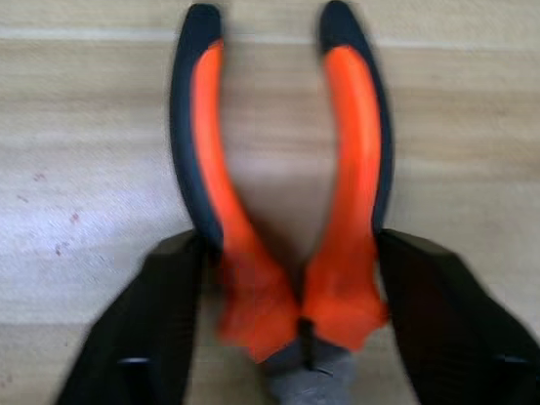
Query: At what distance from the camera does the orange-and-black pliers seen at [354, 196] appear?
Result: I'd estimate 9.8 centimetres.
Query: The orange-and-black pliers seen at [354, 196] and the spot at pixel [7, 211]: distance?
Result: Close to 9.3 centimetres.
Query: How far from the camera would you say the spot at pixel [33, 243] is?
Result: Close to 10.1 centimetres.
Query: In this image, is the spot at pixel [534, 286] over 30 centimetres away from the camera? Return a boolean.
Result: False
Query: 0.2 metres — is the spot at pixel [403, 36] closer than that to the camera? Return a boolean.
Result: True
